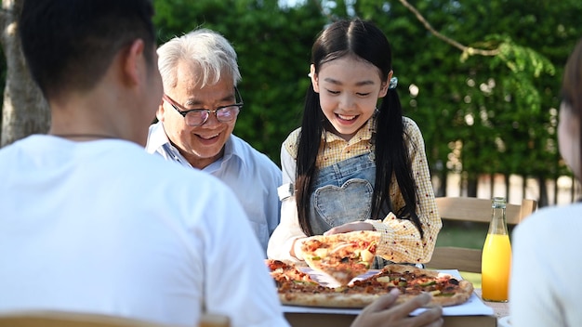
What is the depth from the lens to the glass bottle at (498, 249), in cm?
277.1
